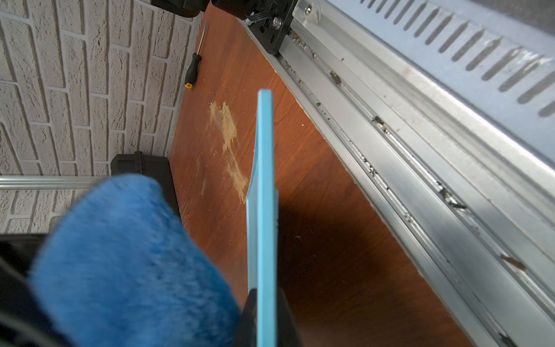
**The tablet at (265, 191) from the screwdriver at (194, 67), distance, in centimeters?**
54.4 cm

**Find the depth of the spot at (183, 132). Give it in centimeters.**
63.1 cm

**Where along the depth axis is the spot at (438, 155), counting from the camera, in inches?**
5.9 in

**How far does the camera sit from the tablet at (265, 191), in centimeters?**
6.9 cm

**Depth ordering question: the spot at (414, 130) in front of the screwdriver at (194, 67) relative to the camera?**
yes

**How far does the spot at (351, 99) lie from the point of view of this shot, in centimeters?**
20.3 cm

